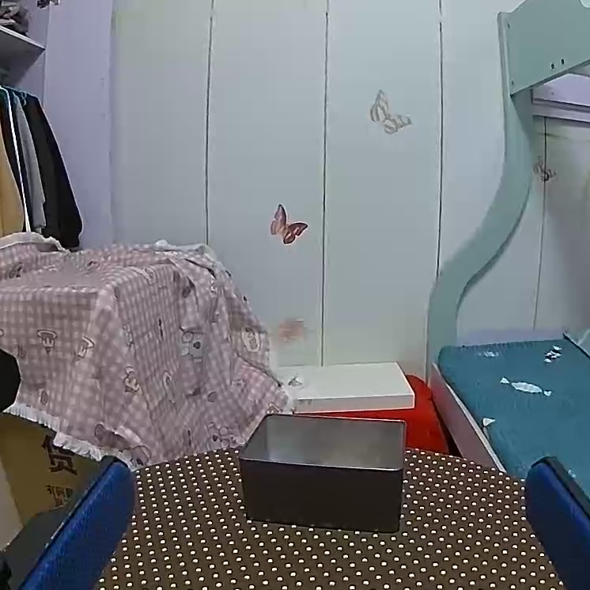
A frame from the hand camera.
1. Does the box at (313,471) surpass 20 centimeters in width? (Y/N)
N
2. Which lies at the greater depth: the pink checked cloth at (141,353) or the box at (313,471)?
the pink checked cloth
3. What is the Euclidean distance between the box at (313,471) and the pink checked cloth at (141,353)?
Estimated: 0.730 meters.
